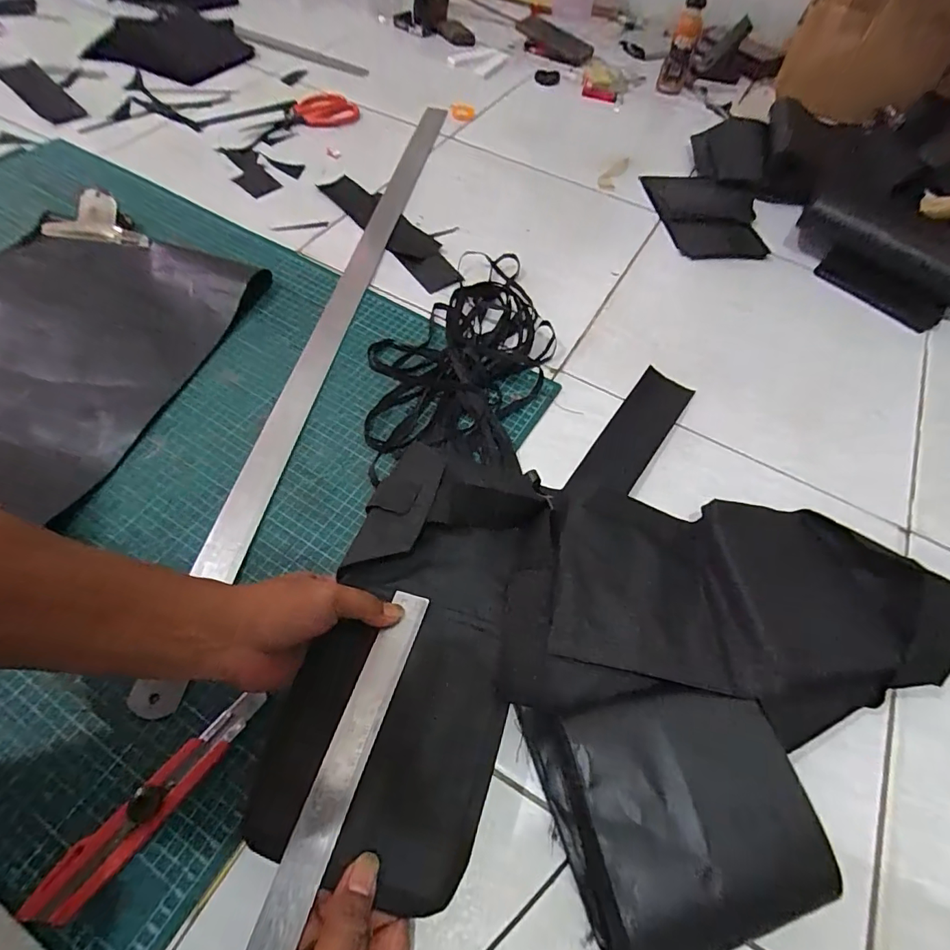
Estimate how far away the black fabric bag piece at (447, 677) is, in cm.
37.0
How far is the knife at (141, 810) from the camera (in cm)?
33.5
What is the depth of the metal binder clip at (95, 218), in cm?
63.2
